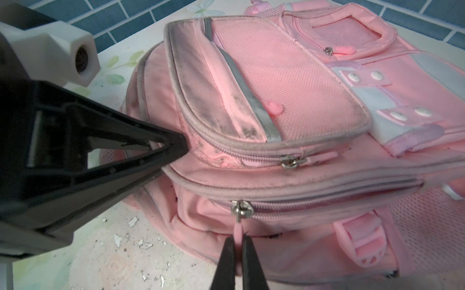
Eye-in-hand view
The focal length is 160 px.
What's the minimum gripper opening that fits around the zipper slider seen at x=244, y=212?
The zipper slider seen at x=244, y=212: about 13mm.

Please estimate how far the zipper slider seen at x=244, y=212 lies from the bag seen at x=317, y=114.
Approximately 93mm.

